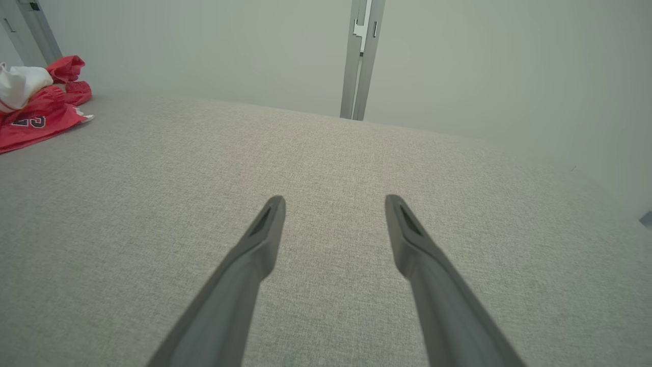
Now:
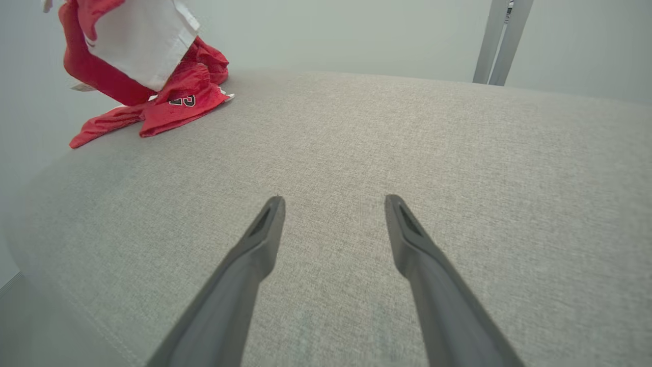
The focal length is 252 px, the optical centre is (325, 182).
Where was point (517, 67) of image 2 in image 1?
[368, 105]
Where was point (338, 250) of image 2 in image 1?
[173, 252]
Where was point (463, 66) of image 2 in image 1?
[330, 103]
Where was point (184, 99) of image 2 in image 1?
[31, 120]
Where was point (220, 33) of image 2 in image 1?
[92, 50]
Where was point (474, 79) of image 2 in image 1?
[341, 115]
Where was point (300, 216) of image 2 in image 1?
[142, 227]
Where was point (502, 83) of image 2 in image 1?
[360, 118]
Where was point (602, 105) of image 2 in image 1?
[402, 135]
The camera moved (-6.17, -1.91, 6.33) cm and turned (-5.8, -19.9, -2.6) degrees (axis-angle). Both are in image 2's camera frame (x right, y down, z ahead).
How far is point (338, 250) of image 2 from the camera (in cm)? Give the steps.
In image 1: (173, 252)
Lens distortion: small
Without the rotation = (173, 252) rotated by (5.8, 19.9, 2.6) degrees = (275, 214)
Shift in x = 275 − 338 = -63 px
Pixels from centre = 275 − 325 = -50 px
Depth = (focal length × move right − pixels from centre × move ahead) ÷ shift = (252 × (-6.17) − (-50) × 6.33) ÷ (-63) = (-1554.84 − (-316.5)) ÷ (-63) = -1238.34 ÷ (-63) = 19.7 cm
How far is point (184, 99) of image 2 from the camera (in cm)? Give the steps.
In image 1: (31, 120)
Lens distortion: too large to triangulate
Estimated depth ≈ 38.5 cm
